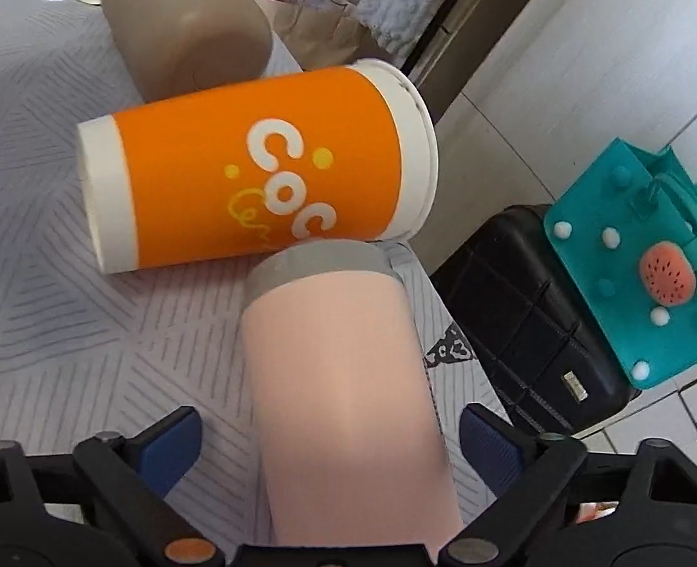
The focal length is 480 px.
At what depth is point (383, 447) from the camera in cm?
13.1

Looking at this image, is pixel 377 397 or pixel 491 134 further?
pixel 491 134

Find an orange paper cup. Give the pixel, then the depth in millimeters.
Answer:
(260, 178), 163 millimeters

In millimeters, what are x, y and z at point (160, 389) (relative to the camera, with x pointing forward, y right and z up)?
(165, -69, -39)

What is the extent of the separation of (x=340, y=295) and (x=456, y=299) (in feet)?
2.048

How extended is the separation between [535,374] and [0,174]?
26.87 inches

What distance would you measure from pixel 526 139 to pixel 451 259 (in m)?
0.282

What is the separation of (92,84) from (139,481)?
0.784 ft

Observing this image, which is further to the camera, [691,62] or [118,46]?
[691,62]

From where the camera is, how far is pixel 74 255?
175mm

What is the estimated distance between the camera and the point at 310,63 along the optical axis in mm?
991

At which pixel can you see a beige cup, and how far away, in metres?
(183, 24), 0.193 metres

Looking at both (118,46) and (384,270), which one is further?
(118,46)

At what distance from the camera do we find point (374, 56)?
1055 mm

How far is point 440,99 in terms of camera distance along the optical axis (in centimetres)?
111.0

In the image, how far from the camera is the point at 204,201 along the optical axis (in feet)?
0.512

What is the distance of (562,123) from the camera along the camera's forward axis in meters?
0.744

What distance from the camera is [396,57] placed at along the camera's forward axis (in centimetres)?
105.7

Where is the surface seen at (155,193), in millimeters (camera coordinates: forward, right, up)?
(147, -63, 30)
